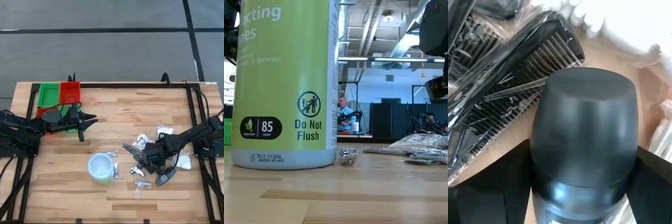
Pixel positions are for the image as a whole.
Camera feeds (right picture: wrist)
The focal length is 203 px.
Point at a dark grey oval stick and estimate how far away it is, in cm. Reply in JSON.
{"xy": [583, 134], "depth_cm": 6.7}
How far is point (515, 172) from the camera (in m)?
0.071
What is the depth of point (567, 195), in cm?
7.4
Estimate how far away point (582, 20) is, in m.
0.085
